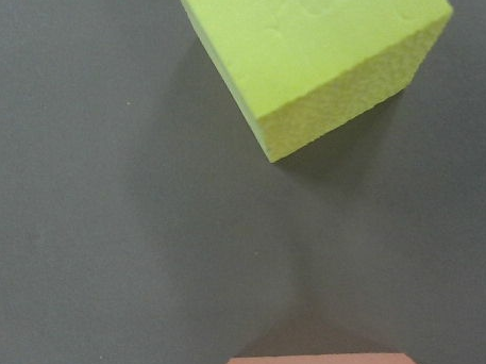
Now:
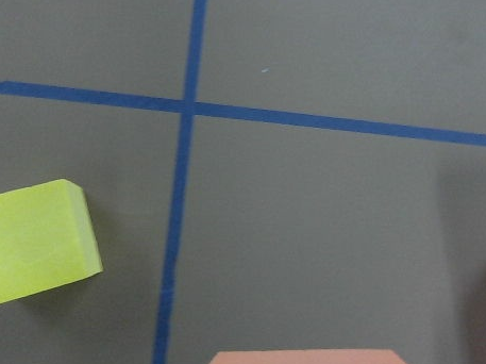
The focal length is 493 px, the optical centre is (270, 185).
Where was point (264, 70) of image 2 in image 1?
out of view
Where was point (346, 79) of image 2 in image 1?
out of view
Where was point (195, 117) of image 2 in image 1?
out of view
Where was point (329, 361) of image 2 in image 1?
moved
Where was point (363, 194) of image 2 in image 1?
out of view
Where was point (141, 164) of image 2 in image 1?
out of view
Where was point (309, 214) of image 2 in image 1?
out of view
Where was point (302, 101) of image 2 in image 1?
out of view
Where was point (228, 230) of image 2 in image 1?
out of view
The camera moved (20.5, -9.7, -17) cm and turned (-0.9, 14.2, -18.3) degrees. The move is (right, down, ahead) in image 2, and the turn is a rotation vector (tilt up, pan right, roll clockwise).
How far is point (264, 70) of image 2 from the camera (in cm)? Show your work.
Match in image 1: out of view, so can't triangulate
Estimated depth: about 39.9 cm
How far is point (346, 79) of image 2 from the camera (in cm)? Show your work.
Match in image 1: out of view, so can't triangulate
Estimated depth: about 41.0 cm
